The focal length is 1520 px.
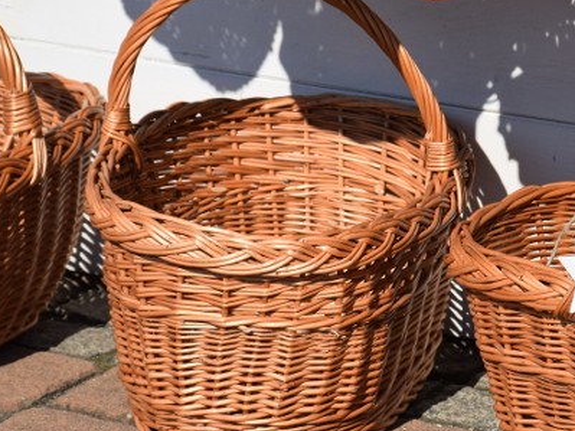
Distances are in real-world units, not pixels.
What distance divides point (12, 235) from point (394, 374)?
36.3 inches

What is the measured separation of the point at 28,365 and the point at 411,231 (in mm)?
1068

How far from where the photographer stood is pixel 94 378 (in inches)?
136

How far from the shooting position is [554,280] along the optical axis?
2573 mm

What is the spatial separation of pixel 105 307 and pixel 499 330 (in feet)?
4.66

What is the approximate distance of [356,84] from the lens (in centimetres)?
367

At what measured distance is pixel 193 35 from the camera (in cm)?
385

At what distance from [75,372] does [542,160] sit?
1.16m

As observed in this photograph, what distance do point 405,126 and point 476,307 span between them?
31.1 inches

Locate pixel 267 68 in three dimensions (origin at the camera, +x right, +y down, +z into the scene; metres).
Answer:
(-0.05, -0.36, 3.78)

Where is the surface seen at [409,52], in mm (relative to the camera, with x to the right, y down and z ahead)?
(287, -382, 3571)

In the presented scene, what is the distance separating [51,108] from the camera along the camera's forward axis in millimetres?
3766

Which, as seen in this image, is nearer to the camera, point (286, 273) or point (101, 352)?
point (286, 273)

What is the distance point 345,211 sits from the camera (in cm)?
359

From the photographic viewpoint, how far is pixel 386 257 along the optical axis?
2.91 metres

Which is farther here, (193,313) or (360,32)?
(360,32)

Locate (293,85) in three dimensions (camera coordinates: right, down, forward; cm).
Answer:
(1, -32, 376)

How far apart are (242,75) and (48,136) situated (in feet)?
1.97

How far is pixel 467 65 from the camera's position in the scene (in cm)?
349

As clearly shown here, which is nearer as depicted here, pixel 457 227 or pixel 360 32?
pixel 457 227

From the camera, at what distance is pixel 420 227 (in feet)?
9.73
